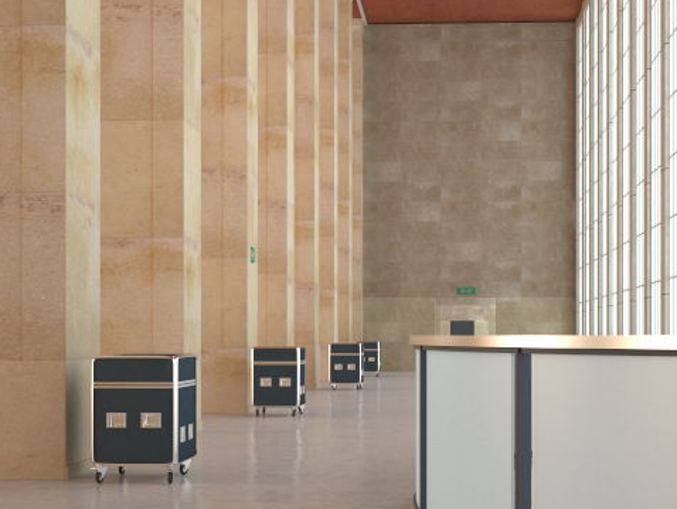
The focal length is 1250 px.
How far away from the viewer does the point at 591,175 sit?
54660 mm

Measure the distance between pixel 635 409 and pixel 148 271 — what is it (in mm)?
15775

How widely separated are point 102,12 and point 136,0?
637 mm

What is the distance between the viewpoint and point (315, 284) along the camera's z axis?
42137 millimetres

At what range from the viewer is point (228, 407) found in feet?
93.8

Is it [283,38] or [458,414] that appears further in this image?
[283,38]

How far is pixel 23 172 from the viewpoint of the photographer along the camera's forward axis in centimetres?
1578

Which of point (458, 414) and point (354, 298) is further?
point (354, 298)

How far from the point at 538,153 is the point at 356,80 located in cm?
974

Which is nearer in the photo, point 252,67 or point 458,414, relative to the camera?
point 458,414

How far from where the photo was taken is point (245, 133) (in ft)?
95.1

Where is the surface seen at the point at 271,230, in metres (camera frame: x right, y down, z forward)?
(-1.88, -0.66, 35.48)

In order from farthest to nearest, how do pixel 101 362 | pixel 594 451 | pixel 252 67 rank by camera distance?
pixel 252 67, pixel 101 362, pixel 594 451

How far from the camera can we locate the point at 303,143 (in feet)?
139

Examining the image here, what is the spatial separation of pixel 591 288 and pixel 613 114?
9.59 metres

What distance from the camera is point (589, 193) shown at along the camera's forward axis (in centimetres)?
5514

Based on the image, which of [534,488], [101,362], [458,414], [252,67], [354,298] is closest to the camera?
[534,488]

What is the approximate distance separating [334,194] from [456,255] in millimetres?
14884

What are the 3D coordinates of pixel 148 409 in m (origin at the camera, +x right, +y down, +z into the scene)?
(-2.27, 1.85, 14.99)

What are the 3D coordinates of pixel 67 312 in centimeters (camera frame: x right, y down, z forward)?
(-335, 73, 1566)

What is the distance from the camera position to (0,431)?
1560 cm

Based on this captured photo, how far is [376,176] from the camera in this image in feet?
207

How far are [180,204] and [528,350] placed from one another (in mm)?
14603
